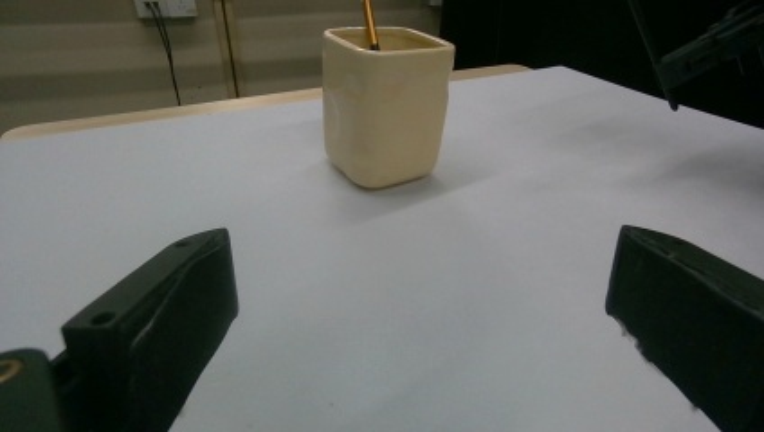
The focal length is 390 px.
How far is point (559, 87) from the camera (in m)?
0.591
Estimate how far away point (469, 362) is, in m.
0.196
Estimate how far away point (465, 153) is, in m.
0.387
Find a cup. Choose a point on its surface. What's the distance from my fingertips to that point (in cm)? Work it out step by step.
Where the fingertips would meet: pixel (418, 238), depth ≈ 11.2 cm
Cup: pixel (388, 101), depth ≈ 27.2 cm
Ahead = object depth - fingertip depth = 27.2 - 11.2 = 16.0 cm
Right of the fingertips ≈ -0.6 cm
Down from the fingertips ≈ -8.6 cm
Total distance = sqrt(ahead^2 + right^2 + down^2) = sqrt(16.0^2 + (-0.6)^2 + (-8.6)^2) = 18.2 cm
